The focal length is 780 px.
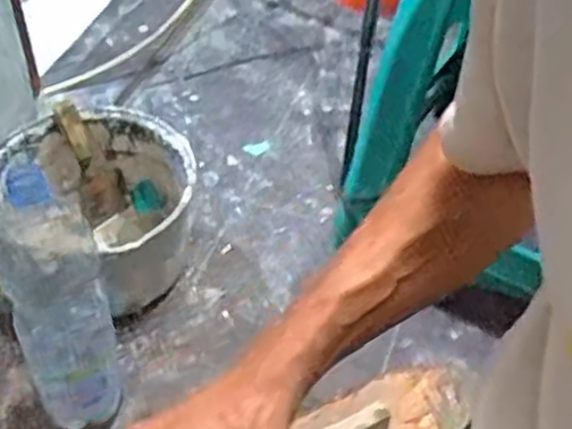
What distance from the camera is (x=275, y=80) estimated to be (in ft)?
4.13

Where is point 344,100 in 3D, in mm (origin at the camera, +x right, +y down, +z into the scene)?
(92, -179, 1219)

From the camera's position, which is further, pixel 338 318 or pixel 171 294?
pixel 171 294

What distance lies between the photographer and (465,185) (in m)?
0.48

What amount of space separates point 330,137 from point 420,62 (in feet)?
1.28

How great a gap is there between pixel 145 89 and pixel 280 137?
236mm

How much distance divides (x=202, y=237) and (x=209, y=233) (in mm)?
12

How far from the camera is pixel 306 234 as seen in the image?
1027mm

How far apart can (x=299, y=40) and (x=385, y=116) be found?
1.803ft

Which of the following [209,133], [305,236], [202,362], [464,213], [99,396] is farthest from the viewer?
[209,133]

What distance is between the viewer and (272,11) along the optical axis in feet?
4.50

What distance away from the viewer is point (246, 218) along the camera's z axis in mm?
1043

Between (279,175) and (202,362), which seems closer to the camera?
(202,362)

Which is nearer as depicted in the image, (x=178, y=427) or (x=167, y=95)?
(x=178, y=427)

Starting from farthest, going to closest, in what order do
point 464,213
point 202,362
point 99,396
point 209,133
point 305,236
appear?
point 209,133, point 305,236, point 202,362, point 99,396, point 464,213

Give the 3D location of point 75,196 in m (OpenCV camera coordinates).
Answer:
(-0.281, -0.024, 1.043)

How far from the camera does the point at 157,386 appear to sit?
0.86 meters

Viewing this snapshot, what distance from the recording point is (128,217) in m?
1.05

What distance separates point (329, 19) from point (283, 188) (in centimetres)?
42.9

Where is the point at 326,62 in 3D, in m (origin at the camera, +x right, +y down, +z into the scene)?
(0.068, -0.254, 1.299)

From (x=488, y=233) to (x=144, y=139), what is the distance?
575mm

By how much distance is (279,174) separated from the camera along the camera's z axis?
1.09 meters

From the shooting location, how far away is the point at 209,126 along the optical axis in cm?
116.5
